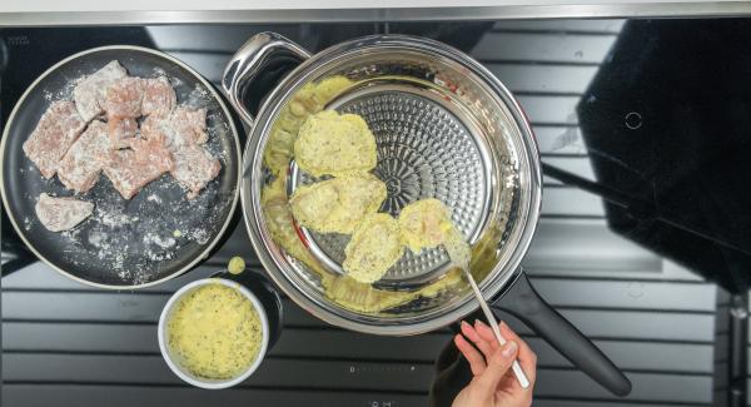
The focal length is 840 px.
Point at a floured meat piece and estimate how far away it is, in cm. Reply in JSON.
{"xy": [54, 137], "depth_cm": 84.1}
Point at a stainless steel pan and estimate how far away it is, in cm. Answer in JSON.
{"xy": [414, 160], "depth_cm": 84.9}
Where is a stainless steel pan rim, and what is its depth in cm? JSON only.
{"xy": [278, 258], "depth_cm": 79.6}
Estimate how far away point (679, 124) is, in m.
0.849
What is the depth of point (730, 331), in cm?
86.2
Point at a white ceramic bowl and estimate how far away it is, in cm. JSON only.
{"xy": [185, 371], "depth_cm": 81.0}
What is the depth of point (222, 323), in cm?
81.1
